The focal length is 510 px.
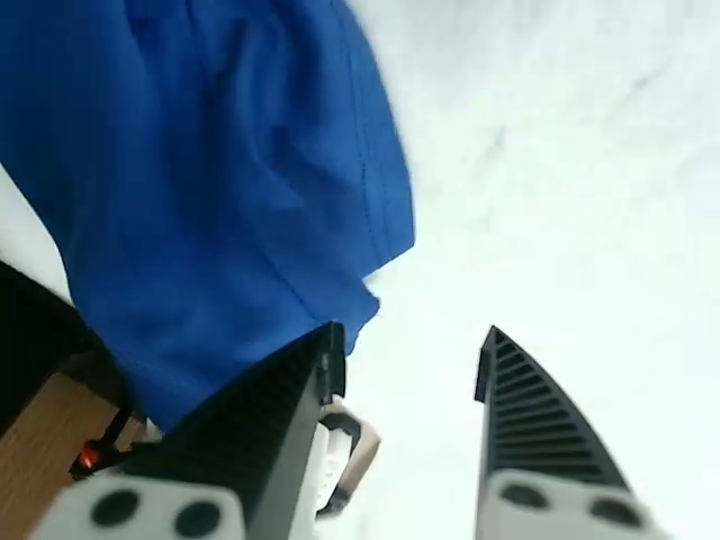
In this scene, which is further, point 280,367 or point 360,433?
point 360,433

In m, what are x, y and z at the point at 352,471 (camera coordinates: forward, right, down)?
(0.275, -0.010, 0.109)

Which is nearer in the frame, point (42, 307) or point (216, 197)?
point (216, 197)

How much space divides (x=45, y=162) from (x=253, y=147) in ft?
0.257

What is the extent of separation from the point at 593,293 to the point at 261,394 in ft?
0.470

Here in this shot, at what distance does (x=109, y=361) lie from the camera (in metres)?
0.245

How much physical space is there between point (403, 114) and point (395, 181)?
2.3 cm

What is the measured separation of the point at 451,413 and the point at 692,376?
0.104 metres

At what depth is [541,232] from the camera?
185mm

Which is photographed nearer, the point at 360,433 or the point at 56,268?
the point at 56,268

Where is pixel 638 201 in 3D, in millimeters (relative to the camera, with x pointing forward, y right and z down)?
(175, 91, -23)

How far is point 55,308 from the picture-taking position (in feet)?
0.744

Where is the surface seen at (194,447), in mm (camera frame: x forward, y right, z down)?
(90, -31, 31)

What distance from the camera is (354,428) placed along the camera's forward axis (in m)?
0.254

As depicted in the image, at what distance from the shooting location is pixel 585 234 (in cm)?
18.3

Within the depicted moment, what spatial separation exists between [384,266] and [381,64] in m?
0.075

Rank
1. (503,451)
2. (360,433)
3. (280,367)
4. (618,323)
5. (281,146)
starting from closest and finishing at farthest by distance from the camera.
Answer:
(503,451) → (280,367) → (281,146) → (618,323) → (360,433)

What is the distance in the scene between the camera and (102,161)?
0.582 ft

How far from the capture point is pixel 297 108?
16.4 cm

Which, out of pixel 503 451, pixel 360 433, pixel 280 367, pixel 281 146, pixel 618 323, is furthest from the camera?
pixel 360 433

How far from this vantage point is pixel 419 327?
215 mm

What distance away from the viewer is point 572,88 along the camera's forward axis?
0.514 ft
